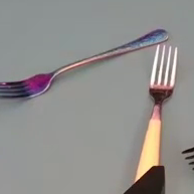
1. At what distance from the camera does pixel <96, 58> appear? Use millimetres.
351 millimetres
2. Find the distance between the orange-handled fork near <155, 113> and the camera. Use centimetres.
29.2 centimetres
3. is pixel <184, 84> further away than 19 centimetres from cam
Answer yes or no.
Yes
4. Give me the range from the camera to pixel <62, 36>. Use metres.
0.385 metres
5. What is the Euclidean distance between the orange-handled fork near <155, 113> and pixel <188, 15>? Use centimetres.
16.4 centimetres
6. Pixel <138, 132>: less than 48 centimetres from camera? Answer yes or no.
Yes
